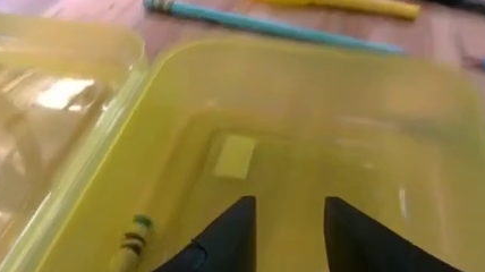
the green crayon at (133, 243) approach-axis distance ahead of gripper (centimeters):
2.5
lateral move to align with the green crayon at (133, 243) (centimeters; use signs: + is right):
-6.0
